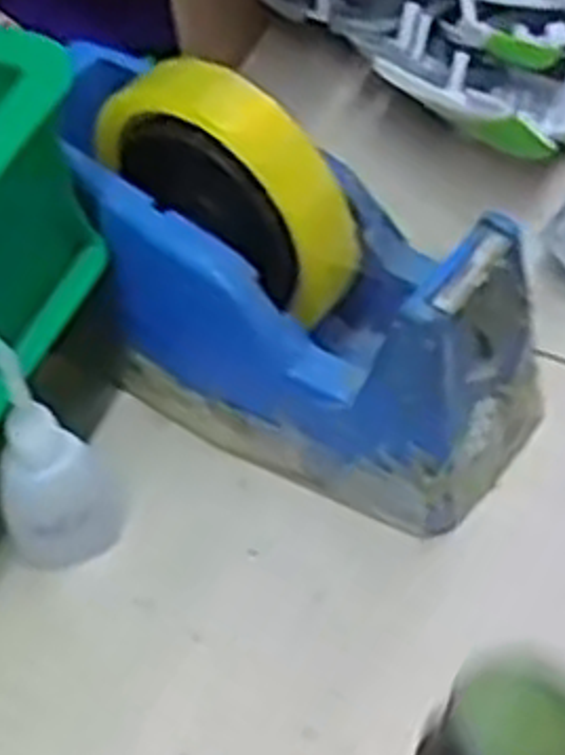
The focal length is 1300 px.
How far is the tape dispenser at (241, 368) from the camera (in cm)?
45.0
